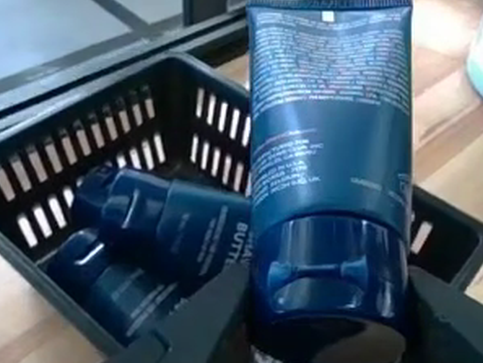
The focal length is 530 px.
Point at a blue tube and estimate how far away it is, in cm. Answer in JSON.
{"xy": [330, 44], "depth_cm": 10.5}
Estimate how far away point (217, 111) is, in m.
0.22
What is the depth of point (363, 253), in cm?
9.0
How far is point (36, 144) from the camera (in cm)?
19.2
